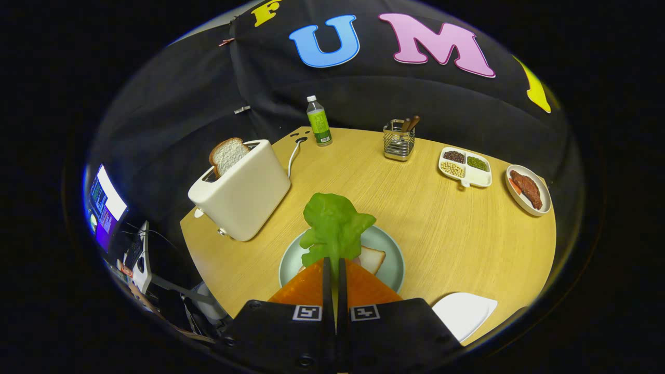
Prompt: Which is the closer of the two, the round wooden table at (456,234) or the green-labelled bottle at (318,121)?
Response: The round wooden table is in front.

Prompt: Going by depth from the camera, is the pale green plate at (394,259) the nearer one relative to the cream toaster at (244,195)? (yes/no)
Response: Yes

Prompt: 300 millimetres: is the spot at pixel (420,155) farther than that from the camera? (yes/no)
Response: Yes

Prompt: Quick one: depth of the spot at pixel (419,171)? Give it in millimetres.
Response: It's 400 millimetres away.

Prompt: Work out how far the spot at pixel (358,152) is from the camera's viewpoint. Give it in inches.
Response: Maybe 20.6 inches.

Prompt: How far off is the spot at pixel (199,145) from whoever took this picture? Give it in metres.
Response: I'd estimate 0.649 metres.

